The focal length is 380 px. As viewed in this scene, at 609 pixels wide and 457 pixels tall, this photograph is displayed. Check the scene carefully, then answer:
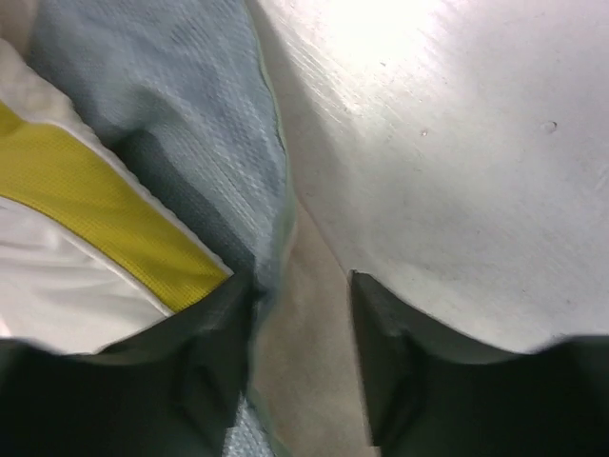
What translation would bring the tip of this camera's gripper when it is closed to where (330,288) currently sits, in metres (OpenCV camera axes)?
(0.015, 0.009, 0.017)

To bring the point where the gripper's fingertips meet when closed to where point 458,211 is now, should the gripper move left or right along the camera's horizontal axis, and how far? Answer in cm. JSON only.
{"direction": "right", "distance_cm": 6.0}

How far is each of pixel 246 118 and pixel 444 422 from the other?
0.395ft

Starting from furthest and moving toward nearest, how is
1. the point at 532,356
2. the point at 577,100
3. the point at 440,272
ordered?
the point at 440,272 → the point at 577,100 → the point at 532,356

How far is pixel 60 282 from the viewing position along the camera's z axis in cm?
13.7

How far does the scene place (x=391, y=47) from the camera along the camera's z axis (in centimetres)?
12.2

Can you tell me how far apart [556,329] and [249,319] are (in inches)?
4.61

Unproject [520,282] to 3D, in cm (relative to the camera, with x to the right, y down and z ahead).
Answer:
(8.2, 2.1, 13.9)

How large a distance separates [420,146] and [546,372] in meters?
0.107

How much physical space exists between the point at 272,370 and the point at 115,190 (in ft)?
0.338

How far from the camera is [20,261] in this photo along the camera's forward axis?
13.7 centimetres

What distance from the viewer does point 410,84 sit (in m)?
0.125

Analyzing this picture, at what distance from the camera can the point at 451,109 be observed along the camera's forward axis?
123 mm

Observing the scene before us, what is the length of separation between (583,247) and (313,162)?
100 millimetres

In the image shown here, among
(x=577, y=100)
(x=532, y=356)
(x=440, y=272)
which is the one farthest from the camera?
(x=440, y=272)

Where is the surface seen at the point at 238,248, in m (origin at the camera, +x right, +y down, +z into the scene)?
(-0.027, 0.009, 0.158)

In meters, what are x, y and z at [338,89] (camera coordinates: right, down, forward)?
(0.013, -0.049, 0.135)

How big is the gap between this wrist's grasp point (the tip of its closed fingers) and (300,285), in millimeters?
18

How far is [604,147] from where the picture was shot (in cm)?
11.1

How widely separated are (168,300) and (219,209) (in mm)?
44

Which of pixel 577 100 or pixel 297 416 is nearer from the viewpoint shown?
pixel 577 100

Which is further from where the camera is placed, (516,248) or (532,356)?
(516,248)

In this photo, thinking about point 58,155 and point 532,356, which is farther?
point 58,155

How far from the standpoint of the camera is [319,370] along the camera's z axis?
0.177 meters

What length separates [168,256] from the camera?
143 millimetres

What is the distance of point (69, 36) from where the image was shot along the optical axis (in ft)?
0.528

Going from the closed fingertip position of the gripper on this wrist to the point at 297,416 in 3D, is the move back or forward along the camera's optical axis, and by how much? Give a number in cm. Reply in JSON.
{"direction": "forward", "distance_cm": 3.4}
